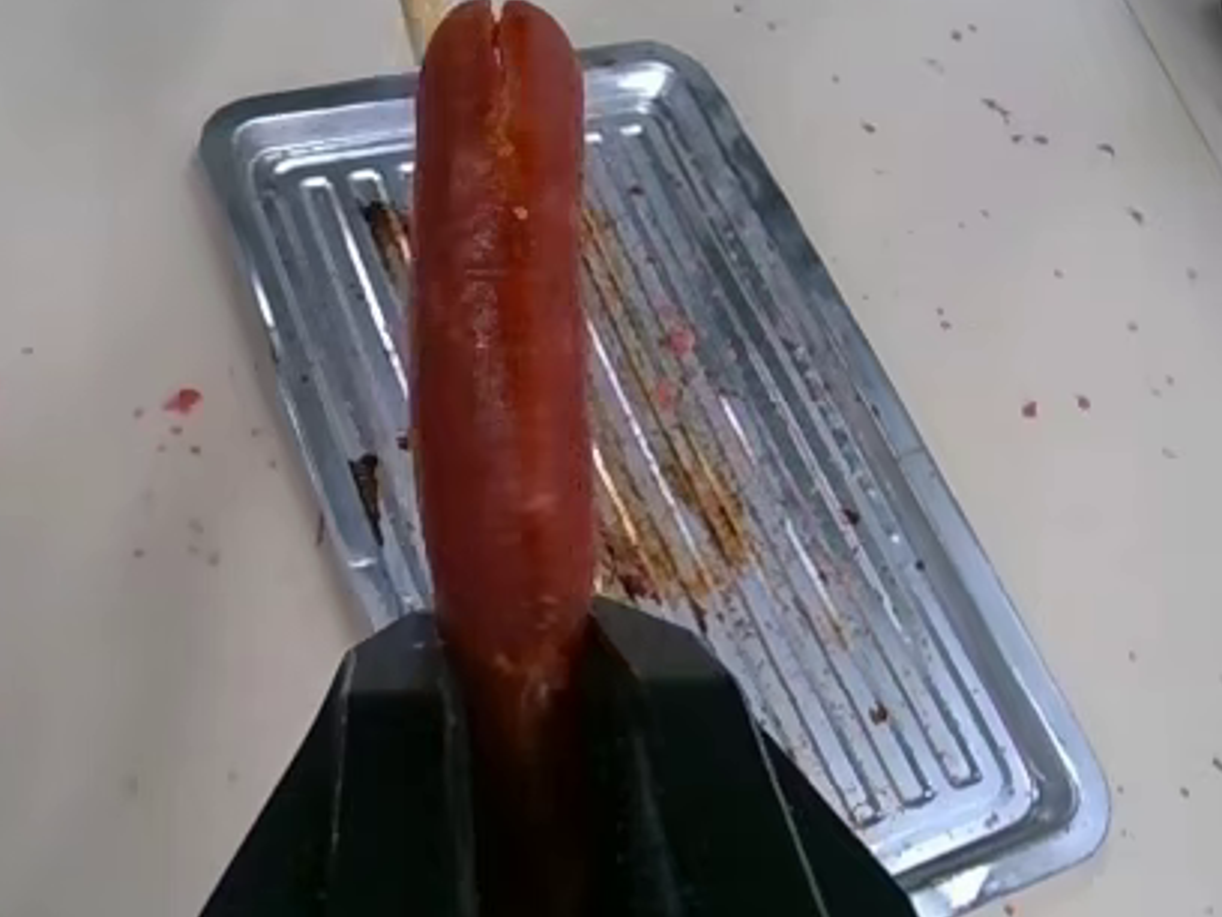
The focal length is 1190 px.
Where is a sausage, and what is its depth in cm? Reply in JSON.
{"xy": [504, 448], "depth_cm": 8.9}
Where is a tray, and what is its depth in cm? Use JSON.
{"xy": [783, 516], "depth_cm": 26.8}
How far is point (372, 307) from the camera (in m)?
0.27
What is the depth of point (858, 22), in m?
0.35
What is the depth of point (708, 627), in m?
0.26
